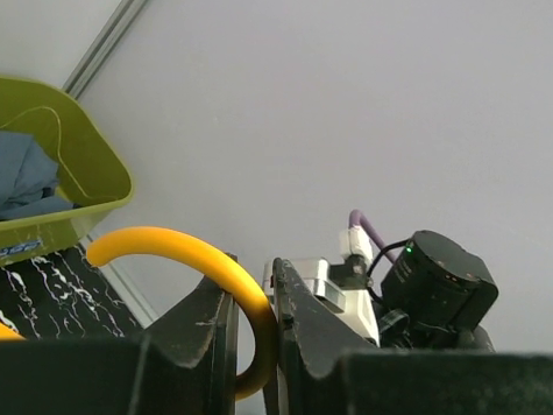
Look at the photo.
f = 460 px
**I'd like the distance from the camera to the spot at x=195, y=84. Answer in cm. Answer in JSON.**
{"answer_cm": 80.4}

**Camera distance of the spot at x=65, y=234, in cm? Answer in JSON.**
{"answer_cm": 71.8}

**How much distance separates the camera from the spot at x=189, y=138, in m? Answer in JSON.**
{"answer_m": 0.826}

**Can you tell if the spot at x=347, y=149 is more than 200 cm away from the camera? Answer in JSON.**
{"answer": false}

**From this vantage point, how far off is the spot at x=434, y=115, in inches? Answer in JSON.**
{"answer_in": 26.7}

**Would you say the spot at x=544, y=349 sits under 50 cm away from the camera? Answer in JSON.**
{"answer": false}

